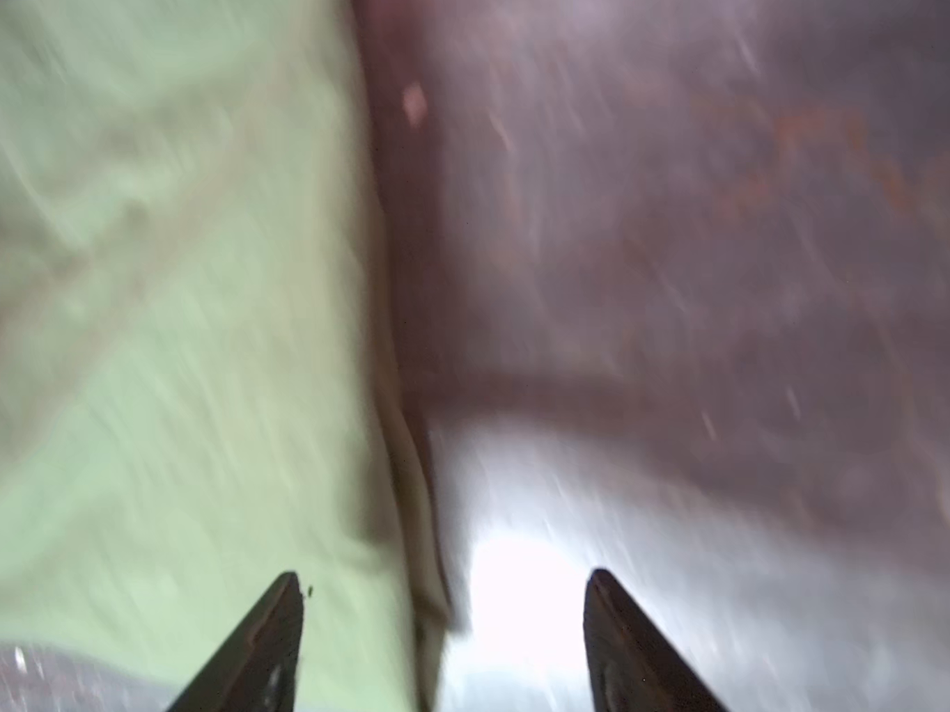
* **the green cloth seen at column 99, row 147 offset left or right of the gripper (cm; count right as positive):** -9
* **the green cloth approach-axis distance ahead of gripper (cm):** 8
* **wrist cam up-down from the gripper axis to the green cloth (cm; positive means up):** 7
